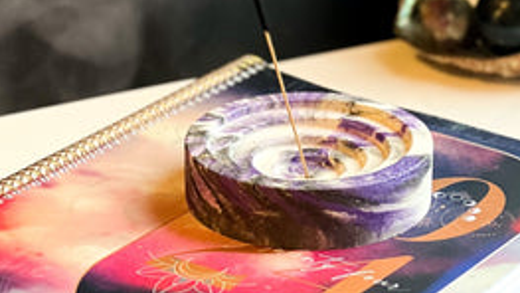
Along the camera's viewing axis, the black sphere in dish is 40.1 inches out.
Along the camera's viewing axis, the incense holder located at (337, 163) is 34.4 inches out.
Along the camera's viewing axis, the point at (36, 66) is 39.8 inches out.
